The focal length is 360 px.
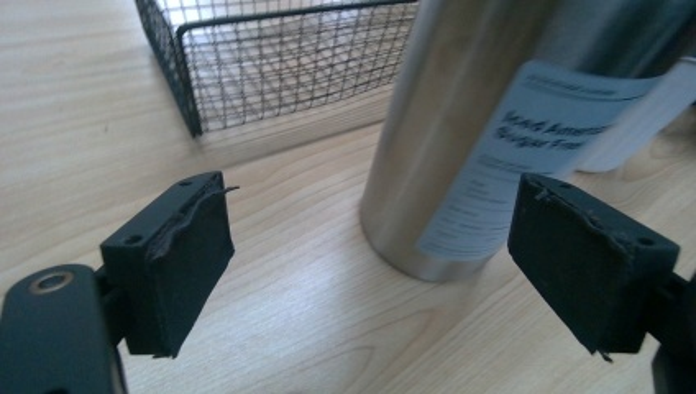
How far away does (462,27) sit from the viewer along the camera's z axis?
0.110 metres

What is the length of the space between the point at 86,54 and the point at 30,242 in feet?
0.591

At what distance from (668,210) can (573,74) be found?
251 mm

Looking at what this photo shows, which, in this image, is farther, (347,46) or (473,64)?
(347,46)

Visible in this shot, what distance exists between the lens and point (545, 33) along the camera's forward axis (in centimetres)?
9.6

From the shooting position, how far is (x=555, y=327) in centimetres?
19.6

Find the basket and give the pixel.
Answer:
(279,56)

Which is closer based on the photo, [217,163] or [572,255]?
[572,255]

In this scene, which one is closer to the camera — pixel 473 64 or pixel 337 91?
pixel 473 64

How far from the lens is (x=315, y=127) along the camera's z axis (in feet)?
0.899

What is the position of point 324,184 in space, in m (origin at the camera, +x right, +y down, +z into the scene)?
(-0.016, -0.009, 0.240)

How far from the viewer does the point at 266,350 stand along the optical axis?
0.171m

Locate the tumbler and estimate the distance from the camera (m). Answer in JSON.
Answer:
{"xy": [458, 123], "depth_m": 0.128}

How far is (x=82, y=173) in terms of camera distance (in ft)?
0.719

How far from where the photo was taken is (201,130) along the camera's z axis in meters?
0.240

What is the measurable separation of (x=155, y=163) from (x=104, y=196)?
0.035m

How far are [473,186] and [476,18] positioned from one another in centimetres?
6.2

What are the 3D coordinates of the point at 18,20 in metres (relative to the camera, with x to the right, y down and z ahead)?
(-0.284, -0.152, 0.306)

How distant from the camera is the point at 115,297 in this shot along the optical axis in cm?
6.5
